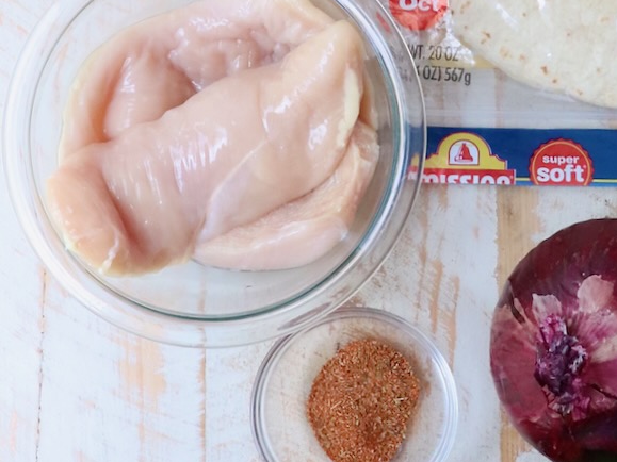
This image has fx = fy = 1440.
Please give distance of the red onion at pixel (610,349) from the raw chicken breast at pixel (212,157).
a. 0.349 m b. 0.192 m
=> b.
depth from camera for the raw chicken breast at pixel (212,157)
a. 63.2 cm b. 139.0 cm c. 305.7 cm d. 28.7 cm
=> a.
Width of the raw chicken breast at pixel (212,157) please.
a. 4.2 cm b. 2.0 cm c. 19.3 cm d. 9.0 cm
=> d.
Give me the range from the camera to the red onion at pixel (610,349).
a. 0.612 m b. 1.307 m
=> a.
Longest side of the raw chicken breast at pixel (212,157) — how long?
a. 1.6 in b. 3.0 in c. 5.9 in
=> c.
